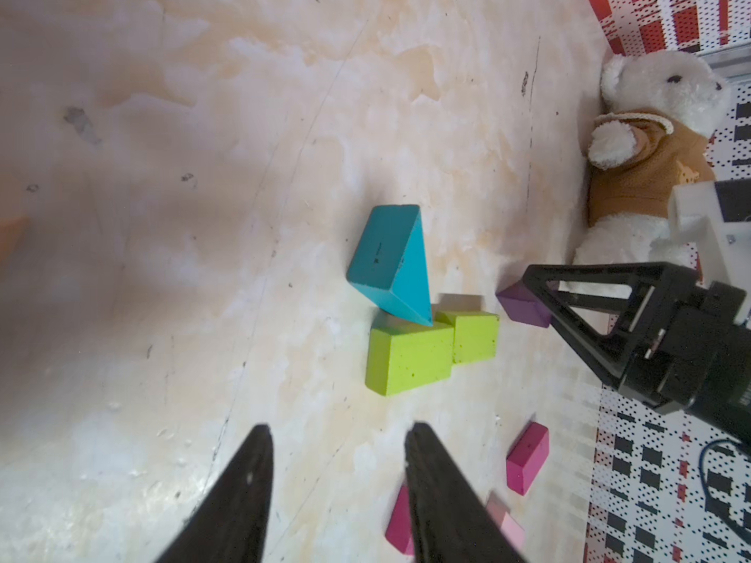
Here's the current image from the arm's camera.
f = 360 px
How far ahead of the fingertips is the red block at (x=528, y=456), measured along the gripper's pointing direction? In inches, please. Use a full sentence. Counting only the direction the gripper points, the red block at (x=528, y=456) is ahead of the jaw tips by 5.5 inches.
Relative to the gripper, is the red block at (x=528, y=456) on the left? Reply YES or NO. NO
